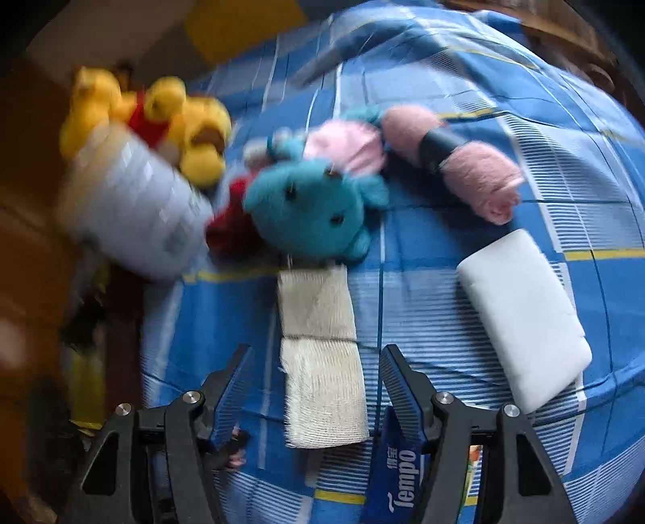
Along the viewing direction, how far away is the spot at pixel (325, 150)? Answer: Around 6.0 inches.
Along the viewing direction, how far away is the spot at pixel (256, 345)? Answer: Around 6.6 inches.
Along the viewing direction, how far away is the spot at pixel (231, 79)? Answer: Around 16.5 inches.
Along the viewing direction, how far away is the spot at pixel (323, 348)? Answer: Around 5.5 inches.
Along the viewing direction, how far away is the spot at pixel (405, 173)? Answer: Around 6.7 inches.
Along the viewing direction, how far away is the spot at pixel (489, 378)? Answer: Around 4.0 inches.
